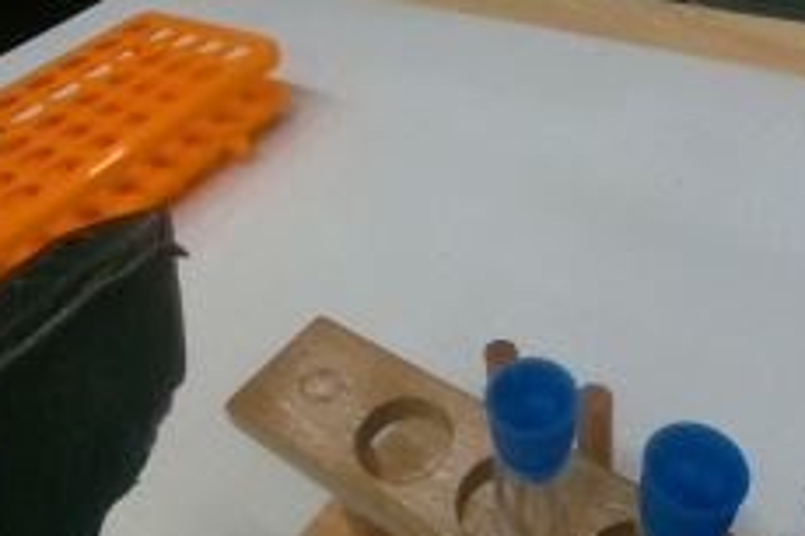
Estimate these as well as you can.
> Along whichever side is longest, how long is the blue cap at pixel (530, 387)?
roughly 22mm
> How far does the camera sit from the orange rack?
roughly 370mm
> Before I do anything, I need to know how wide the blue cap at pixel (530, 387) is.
roughly 15mm
